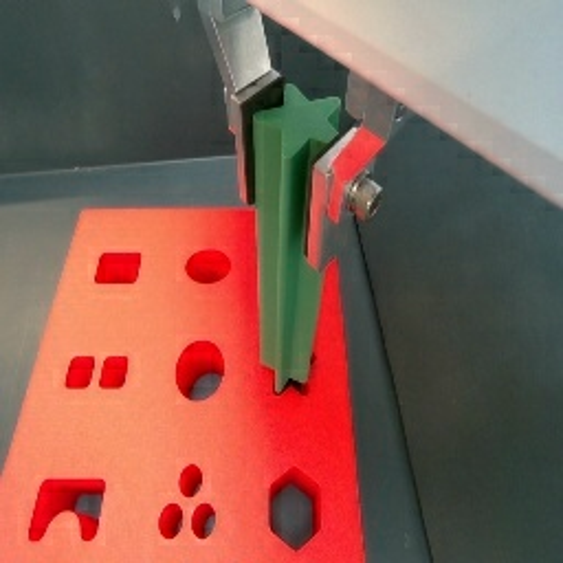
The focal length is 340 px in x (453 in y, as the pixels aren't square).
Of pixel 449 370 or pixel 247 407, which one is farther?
pixel 449 370

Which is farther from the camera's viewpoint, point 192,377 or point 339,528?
point 192,377

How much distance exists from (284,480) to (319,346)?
0.249 ft

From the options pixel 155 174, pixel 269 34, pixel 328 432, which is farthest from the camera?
pixel 155 174

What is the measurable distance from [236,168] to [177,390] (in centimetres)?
22.7

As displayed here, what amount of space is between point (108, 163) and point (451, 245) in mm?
371

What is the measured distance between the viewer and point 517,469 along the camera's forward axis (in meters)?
0.215

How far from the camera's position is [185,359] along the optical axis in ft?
0.858

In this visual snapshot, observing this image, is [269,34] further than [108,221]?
Yes

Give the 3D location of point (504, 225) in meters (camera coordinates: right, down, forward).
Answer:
(0.172, -0.032, 0.255)

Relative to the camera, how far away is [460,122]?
6.8cm

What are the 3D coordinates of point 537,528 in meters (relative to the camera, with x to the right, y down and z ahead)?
(0.156, 0.111, 0.203)

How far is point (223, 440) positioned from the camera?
0.230 metres

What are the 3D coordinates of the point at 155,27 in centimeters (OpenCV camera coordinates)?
(-11.8, -18.7, 33.4)

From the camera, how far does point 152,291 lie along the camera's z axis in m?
0.276

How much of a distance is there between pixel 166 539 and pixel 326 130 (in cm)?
19.6

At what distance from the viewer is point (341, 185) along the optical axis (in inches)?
4.39

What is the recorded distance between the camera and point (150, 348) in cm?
25.6

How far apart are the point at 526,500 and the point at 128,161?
1.419ft

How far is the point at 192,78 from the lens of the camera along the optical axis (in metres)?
0.362

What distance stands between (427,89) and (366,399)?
253 millimetres

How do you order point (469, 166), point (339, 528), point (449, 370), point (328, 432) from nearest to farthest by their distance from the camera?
point (339, 528) → point (328, 432) → point (449, 370) → point (469, 166)

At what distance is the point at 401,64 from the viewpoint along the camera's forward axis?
0.071 metres
